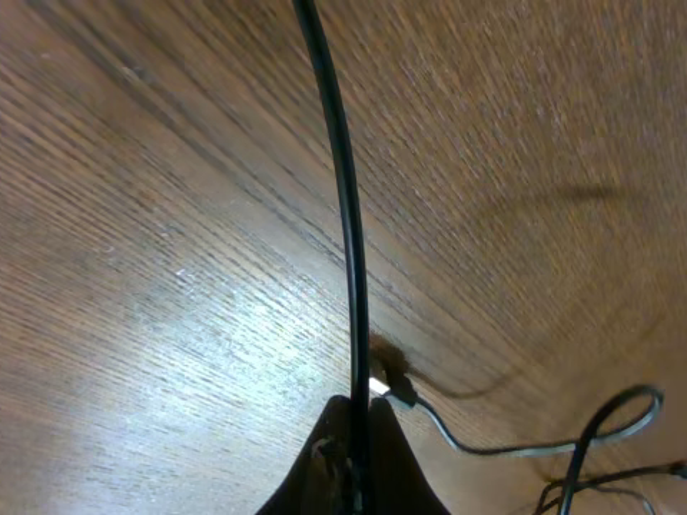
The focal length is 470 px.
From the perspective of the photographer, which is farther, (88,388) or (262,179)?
(88,388)

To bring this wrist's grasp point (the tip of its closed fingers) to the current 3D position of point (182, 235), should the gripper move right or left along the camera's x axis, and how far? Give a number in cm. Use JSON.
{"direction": "left", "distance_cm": 4.8}

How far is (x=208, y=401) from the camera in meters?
0.17

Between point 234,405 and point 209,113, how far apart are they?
112 mm

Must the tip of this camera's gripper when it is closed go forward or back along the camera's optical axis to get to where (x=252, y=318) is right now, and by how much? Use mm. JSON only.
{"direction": "forward", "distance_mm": 56}

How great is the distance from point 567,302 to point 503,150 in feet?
0.28

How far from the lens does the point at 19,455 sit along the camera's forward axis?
0.17m

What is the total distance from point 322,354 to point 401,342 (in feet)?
0.10

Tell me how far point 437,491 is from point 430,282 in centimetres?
17.1

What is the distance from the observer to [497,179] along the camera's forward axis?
0.461 ft

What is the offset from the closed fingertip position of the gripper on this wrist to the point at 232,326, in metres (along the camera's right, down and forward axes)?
(-0.040, -0.012, 0.057)

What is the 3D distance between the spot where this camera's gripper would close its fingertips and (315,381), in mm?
86

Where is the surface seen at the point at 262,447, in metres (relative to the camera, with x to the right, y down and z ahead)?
(-0.034, 0.080, 0.197)

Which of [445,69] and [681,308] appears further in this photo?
[681,308]

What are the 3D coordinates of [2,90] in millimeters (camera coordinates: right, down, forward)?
(-69, -34, 98)

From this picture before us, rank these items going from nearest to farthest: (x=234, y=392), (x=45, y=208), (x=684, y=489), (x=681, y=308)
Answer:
(x=45, y=208), (x=234, y=392), (x=681, y=308), (x=684, y=489)

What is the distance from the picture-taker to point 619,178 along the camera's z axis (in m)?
0.15

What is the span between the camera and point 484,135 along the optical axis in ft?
0.43

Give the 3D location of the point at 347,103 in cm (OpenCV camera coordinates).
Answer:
(0.1, -3.8, 11.5)

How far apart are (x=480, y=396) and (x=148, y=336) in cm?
14.8

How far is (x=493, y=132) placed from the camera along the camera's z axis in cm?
13.0

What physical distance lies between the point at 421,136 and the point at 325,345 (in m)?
0.08

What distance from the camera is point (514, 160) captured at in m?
0.14

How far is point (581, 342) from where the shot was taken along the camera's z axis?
0.21 metres

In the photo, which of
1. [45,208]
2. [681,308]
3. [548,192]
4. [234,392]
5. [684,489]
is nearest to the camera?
[45,208]

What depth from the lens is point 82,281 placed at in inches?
5.07
